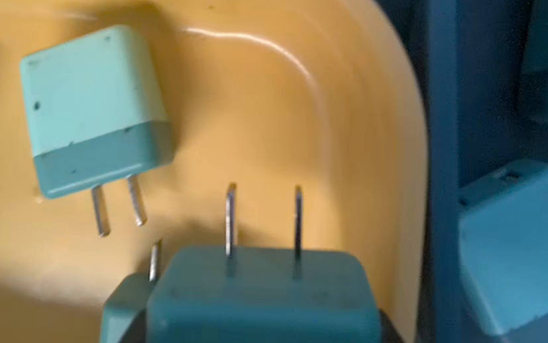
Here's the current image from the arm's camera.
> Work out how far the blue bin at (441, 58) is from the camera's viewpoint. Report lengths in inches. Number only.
3.9
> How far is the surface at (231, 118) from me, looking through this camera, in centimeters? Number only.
16.1
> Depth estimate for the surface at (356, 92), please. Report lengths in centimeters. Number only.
13.2
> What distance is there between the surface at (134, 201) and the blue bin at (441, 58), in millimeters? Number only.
112
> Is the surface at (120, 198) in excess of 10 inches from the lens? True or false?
False
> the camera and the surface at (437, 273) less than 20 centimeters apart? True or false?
True
